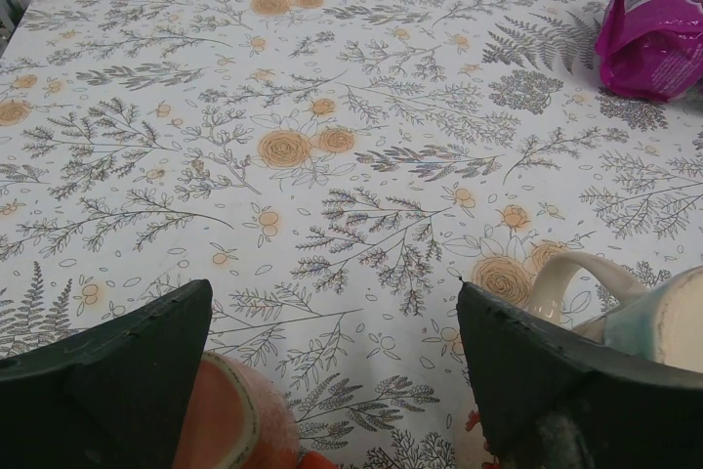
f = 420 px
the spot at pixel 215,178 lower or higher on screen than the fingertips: Higher
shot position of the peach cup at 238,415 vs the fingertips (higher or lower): Lower
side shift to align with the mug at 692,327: Right: 9.1 cm
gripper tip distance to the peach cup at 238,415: 5.1 cm
